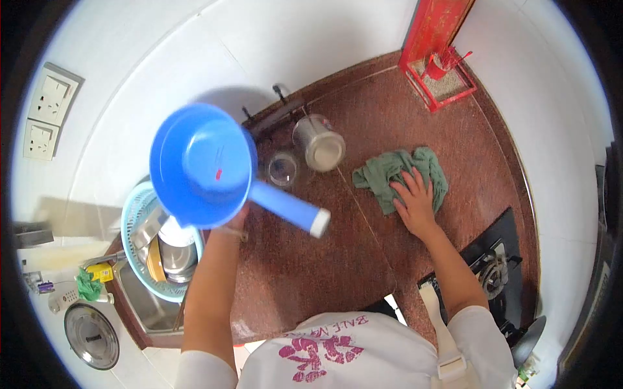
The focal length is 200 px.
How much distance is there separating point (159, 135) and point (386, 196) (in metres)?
0.462

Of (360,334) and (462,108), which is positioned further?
(462,108)

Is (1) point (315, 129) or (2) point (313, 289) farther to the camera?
(2) point (313, 289)

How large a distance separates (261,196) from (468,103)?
643 millimetres

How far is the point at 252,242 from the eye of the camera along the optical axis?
0.483 metres

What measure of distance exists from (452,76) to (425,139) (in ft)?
0.863

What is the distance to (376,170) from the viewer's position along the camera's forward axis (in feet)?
1.395

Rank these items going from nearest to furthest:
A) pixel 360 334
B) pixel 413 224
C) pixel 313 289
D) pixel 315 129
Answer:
pixel 360 334 → pixel 315 129 → pixel 413 224 → pixel 313 289

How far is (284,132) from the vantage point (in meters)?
0.475

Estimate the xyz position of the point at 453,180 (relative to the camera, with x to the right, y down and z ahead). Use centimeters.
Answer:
(36.8, -3.2, 43.9)

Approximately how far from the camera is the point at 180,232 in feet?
1.256

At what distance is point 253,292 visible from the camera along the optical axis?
0.482 metres

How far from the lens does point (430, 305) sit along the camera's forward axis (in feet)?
0.817

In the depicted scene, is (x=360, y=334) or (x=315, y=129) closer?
(x=360, y=334)

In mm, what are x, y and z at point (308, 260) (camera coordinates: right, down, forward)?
(-18, 166, 470)

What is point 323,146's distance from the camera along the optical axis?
0.335 metres

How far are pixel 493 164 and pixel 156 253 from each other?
0.920m

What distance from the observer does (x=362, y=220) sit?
1.515 feet

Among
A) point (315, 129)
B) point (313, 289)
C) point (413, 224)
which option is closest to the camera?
point (315, 129)

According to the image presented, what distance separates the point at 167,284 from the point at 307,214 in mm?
478

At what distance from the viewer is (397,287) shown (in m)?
0.444

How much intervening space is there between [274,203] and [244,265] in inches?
13.16

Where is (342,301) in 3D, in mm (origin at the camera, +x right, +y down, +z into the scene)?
(68, 278, 456)
